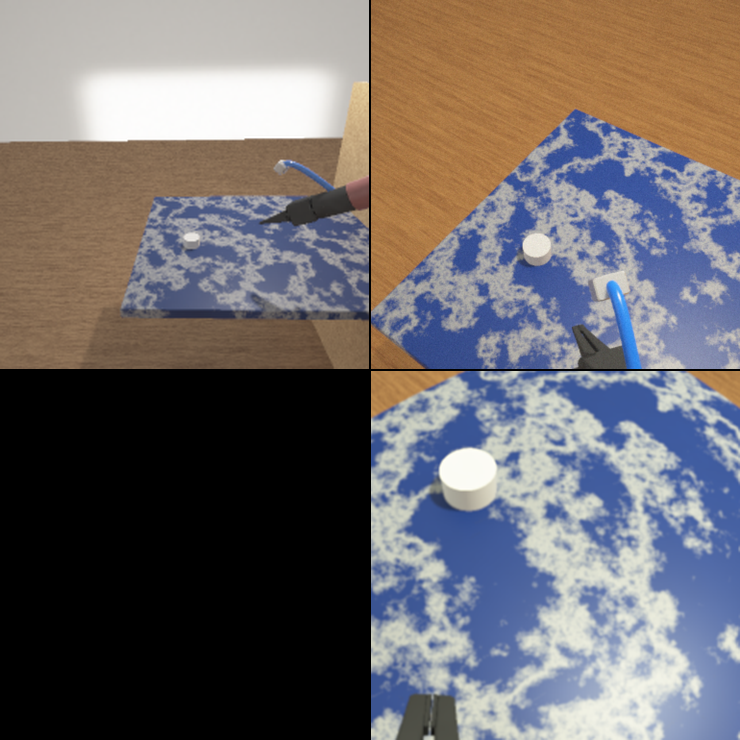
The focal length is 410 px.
How far does the camera sit from pixel (629, 613)?
Options: 8.2 cm | 21.0 cm | 13.1 cm | 33.5 cm
33.5 cm
Estimate the camera's range to the cap at (469, 479).
Options: 18.1 cm | 35.0 cm
35.0 cm
Roughly how much farther back than pixel (717, 697) is pixel (602, 490)?
Options: 14.2 cm | 9.3 cm
9.3 cm
Camera-to-pixel (624, 709) range?
Options: 29.4 cm | 58.0 cm
29.4 cm
need distance the cap at (469, 479) to pixel (602, 490)
Options: 13.3 cm | 50.5 cm | 25.9 cm | 98.5 cm
13.3 cm
How far is pixel (544, 705) from where the picture was taken?
Options: 58.6 cm | 28.9 cm
28.9 cm
